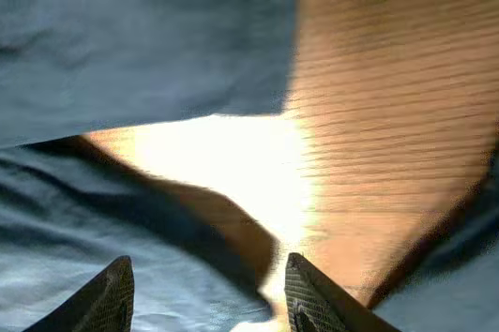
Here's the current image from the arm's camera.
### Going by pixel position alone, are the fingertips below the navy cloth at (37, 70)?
yes

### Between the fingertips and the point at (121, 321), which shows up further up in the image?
the fingertips

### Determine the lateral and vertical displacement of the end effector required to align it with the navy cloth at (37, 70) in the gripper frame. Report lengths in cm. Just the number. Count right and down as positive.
[-9.6, -5.0]

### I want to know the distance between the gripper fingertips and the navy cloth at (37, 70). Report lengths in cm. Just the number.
15.1

